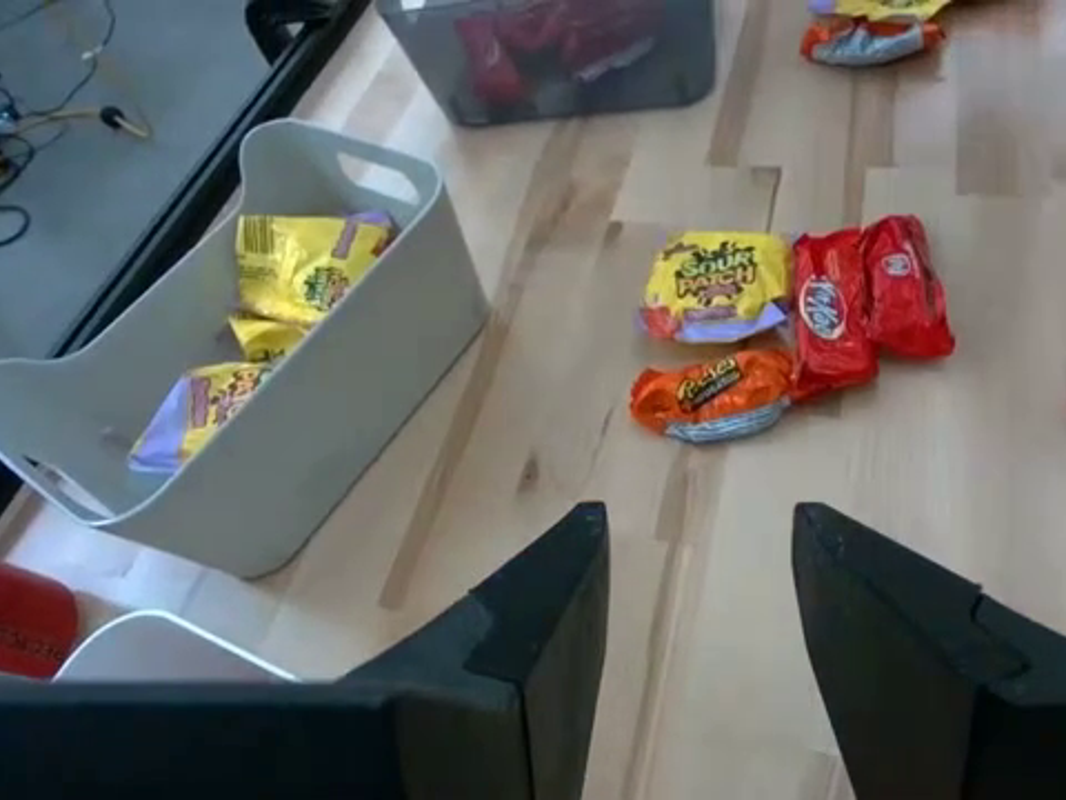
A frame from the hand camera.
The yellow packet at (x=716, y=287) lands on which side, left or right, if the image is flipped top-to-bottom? Right
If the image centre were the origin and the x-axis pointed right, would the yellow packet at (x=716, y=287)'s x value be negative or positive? Positive
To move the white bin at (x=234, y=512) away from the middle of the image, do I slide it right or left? Left
